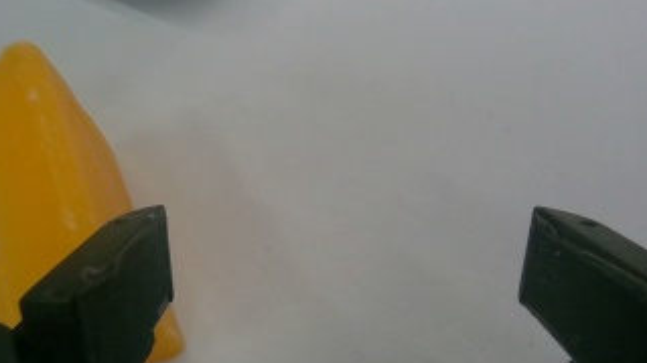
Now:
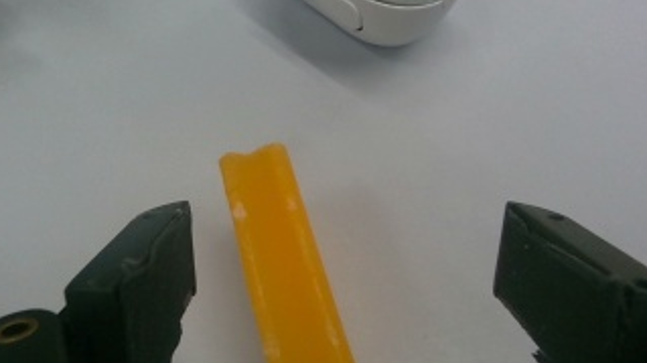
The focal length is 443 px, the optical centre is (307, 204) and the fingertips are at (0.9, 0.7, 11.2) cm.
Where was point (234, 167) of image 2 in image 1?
out of view
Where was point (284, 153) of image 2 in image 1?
[41, 57]
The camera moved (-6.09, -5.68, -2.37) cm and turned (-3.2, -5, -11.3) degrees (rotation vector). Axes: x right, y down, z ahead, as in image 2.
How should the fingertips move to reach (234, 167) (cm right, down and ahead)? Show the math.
Match in image 1: out of view, so can't triangulate
Depth by eye ≈ 17.8 cm
Right of the camera = (x − centre x) × depth / focal length = (234 − 307) × 17.8 / 443 = -2.9 cm
Down from the camera = (y − centre y) × depth / focal length = (167 − 204) × 17.8 / 443 = -1.5 cm
From the fingertips = (right, down, depth) − fingertips = (-2.9, -1.5, 17.8) − (0.9, 0.7, 11.2) = (-3.8, -2.2, 6.6) cm
Would closing now pinch that exact spot? no
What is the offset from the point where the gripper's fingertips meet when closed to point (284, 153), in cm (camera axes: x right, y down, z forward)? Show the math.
Match in image 1: (41, 57)
Lens distortion: small
Corrected for the turn = (41, 57) rotated by (3.2, 5, 11.3) degrees = (120, -9)
Disparity in x = 120 − 284 = -164 px
Pixels from centre = 120 − 307 = -187 px
Depth = (focal length × move right − pixels from centre × move ahead) / disparity = (443 × (-6.09) − (-187) × (-2.37)) / (-164) = (-2697.87 − 443.19) / (-164) = -3141.06 / (-164) = 19.2 cm
Right of the camera = (x − centre x) × depth / focal length = (284 − 307) × 19.2 / 443 = -1.0 cm
Down from the camera = (y − centre y) × depth / focal length = (153 − 204) × 19.2 / 443 = -2.2 cm
From the fingertips = (right, down, depth) − fingertips = (-1.0, -2.2, 19.2) − (0.9, 0.7, 11.2) = (-1.9, -2.9, 8.0) cm
Would closing now pinch that exact spot? no
